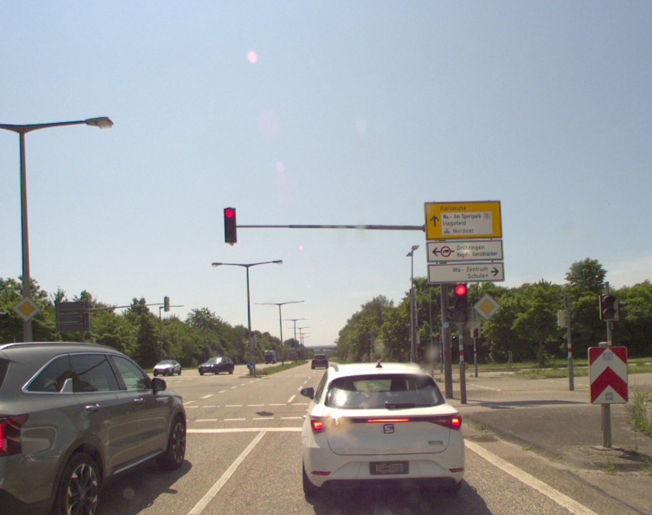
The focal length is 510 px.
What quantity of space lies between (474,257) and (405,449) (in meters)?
13.6

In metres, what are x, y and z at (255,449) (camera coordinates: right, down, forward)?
(-1.20, 3.15, 8.13)

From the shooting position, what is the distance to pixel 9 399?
11.8 ft

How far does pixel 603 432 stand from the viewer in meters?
7.99

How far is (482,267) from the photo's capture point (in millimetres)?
17277

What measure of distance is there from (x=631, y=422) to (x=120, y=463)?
888 cm

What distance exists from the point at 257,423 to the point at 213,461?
4.31m

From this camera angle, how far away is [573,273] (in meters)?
57.2

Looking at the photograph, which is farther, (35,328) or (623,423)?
(35,328)

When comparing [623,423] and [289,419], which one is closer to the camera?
[623,423]

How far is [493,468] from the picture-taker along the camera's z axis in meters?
6.12

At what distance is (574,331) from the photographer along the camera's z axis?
180 ft

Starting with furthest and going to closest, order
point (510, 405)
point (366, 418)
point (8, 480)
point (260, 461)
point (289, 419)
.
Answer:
1. point (510, 405)
2. point (289, 419)
3. point (260, 461)
4. point (366, 418)
5. point (8, 480)

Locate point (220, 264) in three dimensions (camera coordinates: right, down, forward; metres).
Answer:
(-8.42, 0.67, 41.29)

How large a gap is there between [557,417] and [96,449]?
897 centimetres

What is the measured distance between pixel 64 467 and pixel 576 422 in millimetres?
8681

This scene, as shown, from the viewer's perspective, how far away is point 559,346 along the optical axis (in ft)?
185

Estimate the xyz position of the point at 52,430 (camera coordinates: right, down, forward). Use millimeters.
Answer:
(-2168, 1343, 3864)

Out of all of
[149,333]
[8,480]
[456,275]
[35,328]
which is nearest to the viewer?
[8,480]

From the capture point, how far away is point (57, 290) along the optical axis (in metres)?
69.3

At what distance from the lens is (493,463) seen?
6508mm

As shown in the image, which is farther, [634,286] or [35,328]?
[634,286]

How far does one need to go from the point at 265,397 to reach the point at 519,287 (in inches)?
2127
